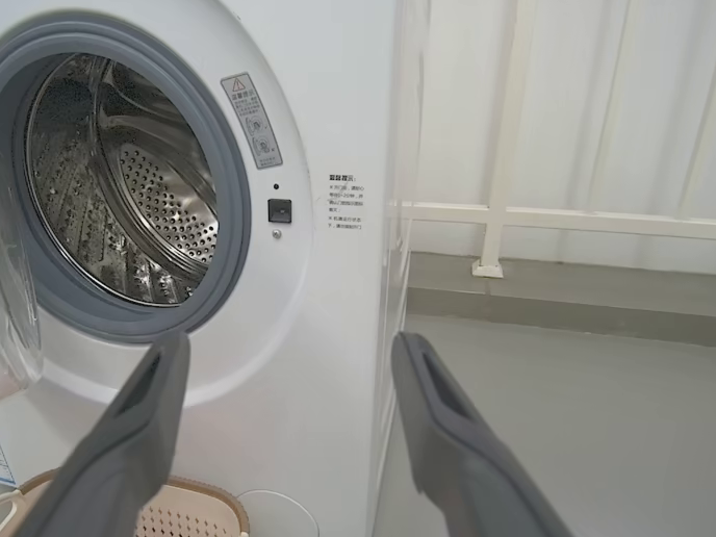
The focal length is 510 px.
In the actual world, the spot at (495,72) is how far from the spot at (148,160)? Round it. About 90 centimeters
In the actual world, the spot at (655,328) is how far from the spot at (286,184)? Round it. About 112 centimeters
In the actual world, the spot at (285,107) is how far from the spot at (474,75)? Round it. About 106 centimeters
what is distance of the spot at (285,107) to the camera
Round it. About 44 centimeters
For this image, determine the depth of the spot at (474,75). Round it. About 138 centimeters
